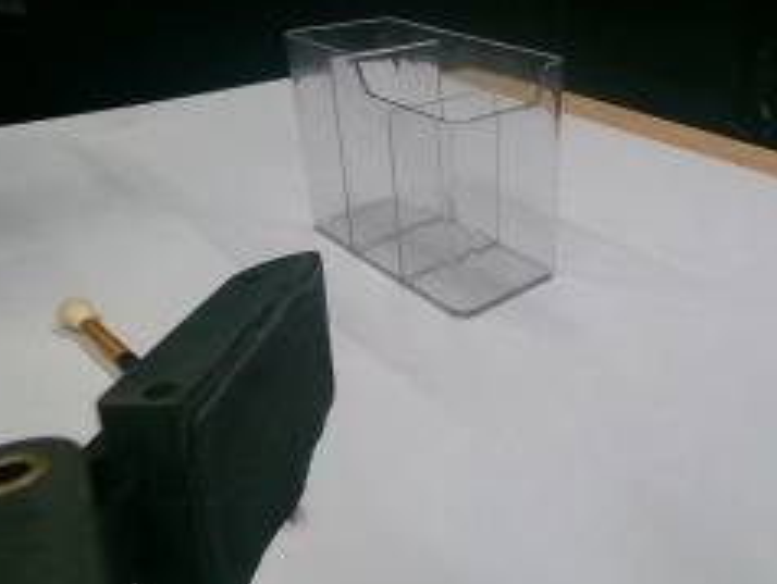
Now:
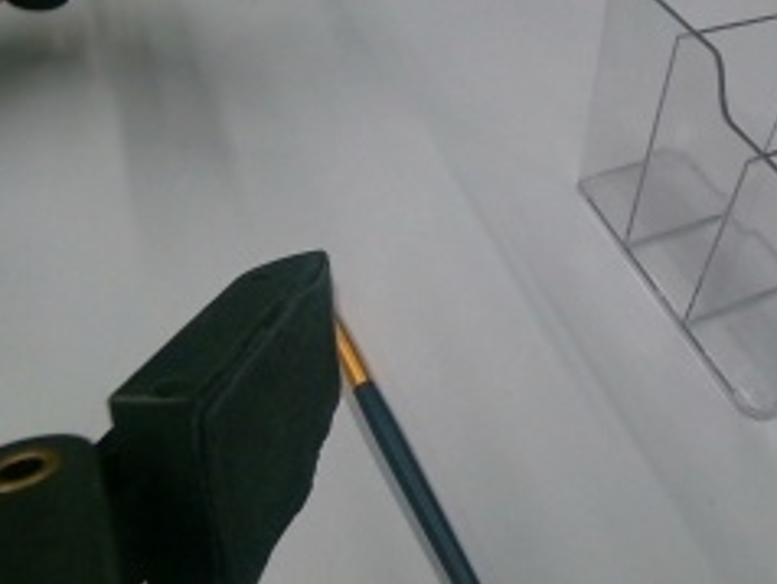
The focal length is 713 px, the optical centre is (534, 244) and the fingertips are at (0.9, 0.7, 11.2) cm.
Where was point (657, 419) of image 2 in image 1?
[387, 337]
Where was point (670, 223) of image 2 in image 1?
[387, 231]
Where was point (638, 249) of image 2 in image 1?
[365, 250]
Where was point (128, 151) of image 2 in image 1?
out of view
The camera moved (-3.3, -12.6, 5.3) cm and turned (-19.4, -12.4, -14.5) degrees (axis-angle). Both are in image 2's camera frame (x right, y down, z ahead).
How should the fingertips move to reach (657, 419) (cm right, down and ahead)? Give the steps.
Same point in image 1: (387, 337)
Lens distortion: small
Corrected for the turn = (387, 337) rotated by (19.4, 12.4, 14.5) degrees = (554, 75)
Shift in y = 75 − 419 = -344 px
Pixels from centre = 75 − 244 = -169 px
Depth = (focal length × move down − pixels from centre × move ahead) / shift = (713 × (-12.6) − (-169) × 5.3) / (-344) = (-8983.8 − (-895.7)) / (-344) = -8088.1 / (-344) = 23.5 cm
Right of the camera = (x − centre x) × depth / focal length = (657 − 534) × 23.5 / 713 = 4.1 cm
Down from the camera = (y − centre y) × depth / focal length = (419 − 244) × 23.5 / 713 = 5.8 cm
Offset = (right, down, depth) − fingertips = (4.1, 5.8, 23.5) − (0.9, 0.7, 11.2) = (3.2, 5.1, 12.3) cm
Between the fingers? no
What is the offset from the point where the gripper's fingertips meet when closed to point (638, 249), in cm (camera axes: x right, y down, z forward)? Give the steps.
Same point in image 1: (365, 250)
Lens distortion: small
Corrected for the turn = (365, 250) rotated by (19.4, 12.4, 14.5) degrees = (552, -21)
Shift in y = -21 − 249 = -270 px
Pixels from centre = -21 − 244 = -265 px
Depth = (focal length × move down − pixels from centre × move ahead) / shift = (713 × (-12.6) − (-265) × 5.3) / (-270) = (-8983.8 − (-1404.5)) / (-270) = -7579.3 / (-270) = 28.1 cm
Right of the camera = (x − centre x) × depth / focal length = (638 − 534) × 28.1 / 713 = 4.1 cm
Down from the camera = (y − centre y) × depth / focal length = (249 − 244) × 28.1 / 713 = 0.2 cm
Offset = (right, down, depth) − fingertips = (4.1, 0.2, 28.1) − (0.9, 0.7, 11.2) = (3.2, -0.5, 16.9) cm
Between the fingers? no
